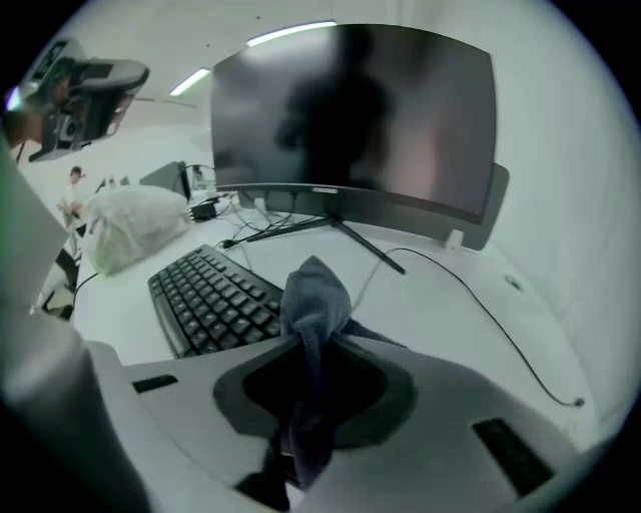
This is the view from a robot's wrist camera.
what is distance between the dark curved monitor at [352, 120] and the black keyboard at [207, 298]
Around 0.340 meters
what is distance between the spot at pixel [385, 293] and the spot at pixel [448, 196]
Around 0.208 meters
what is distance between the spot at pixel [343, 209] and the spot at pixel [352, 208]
Around 0.026 meters
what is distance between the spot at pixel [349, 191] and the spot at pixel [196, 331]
Around 0.302 meters
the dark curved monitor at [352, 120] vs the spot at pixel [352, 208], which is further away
The spot at pixel [352, 208]
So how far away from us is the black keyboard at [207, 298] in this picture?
Around 0.152 meters
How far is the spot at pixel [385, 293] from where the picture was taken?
Around 0.207 meters
